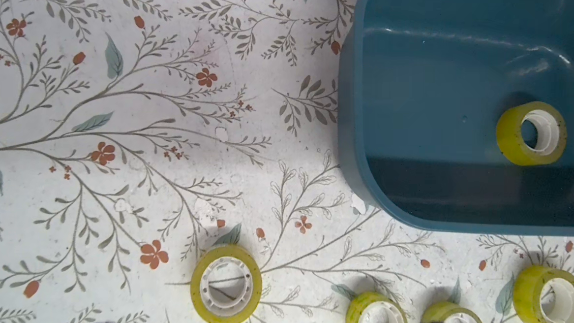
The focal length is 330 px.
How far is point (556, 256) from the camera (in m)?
0.27
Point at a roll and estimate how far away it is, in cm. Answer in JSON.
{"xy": [559, 321], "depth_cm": 25.2}
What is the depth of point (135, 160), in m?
0.24
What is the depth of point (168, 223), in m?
0.24
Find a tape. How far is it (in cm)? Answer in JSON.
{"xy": [536, 112], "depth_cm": 26.9}
